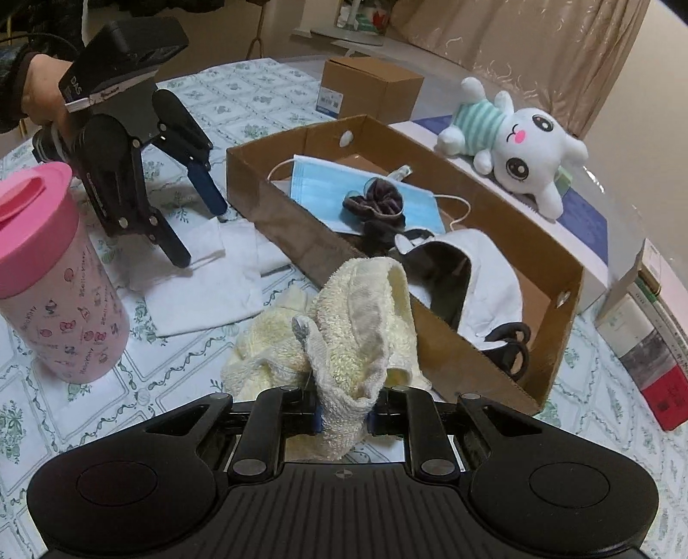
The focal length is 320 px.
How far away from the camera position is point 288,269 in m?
0.279

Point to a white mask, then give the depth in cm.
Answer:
(486, 280), 25.3 cm

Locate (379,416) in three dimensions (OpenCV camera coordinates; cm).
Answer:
(1.1, 3.5, 9.1)

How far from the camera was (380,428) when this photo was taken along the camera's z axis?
0.091 meters

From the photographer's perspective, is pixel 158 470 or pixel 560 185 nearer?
pixel 158 470

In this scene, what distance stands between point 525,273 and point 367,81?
14.30 inches

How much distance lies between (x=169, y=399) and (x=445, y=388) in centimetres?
19.7

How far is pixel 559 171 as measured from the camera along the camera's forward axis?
1.099 feet

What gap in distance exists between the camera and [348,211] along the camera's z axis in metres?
0.306

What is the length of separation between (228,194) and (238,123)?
0.206m

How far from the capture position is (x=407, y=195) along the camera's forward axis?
34.4 cm

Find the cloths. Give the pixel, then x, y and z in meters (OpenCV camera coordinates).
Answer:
[207,284], at (-0.113, -0.011, 0.253)

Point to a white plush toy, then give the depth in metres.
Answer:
(516, 138), 0.305 metres

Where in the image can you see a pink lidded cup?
(56, 275)

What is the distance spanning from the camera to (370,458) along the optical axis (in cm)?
19.8

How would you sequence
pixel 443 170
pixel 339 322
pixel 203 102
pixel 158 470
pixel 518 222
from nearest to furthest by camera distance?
pixel 158 470 → pixel 339 322 → pixel 518 222 → pixel 443 170 → pixel 203 102

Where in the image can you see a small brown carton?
(370,86)

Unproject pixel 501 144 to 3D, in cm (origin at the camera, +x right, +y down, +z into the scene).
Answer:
(19.0, -18.3, 31.9)

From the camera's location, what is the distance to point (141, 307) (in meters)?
0.228

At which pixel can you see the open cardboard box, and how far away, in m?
(301, 241), 0.252 m

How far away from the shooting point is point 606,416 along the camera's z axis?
0.804 ft

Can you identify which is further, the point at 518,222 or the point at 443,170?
the point at 443,170

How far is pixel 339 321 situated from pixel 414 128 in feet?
1.273
